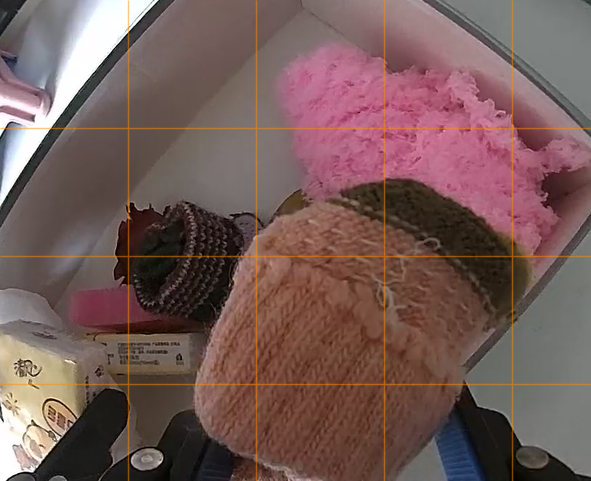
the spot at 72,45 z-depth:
100.8 cm
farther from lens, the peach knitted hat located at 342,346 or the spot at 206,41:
The spot at 206,41
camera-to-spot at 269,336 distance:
8.0 cm
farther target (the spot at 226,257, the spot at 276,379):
The spot at 226,257
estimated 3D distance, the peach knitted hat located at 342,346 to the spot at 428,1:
14.4 cm
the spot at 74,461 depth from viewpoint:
11.5 cm
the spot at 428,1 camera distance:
15.4 cm
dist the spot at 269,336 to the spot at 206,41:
19.3 cm
